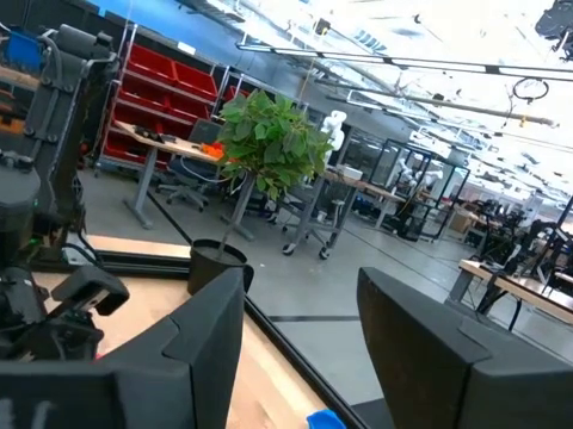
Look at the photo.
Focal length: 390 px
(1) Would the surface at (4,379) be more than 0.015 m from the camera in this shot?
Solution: Yes
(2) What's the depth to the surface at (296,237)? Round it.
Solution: About 4.1 m
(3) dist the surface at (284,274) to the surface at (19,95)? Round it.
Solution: About 2.8 m
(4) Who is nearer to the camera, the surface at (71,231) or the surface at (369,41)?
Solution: The surface at (71,231)
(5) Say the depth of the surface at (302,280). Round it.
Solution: About 3.4 m
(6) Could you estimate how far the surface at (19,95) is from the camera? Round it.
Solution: About 3.3 m
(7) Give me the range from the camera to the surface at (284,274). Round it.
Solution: About 3.4 m
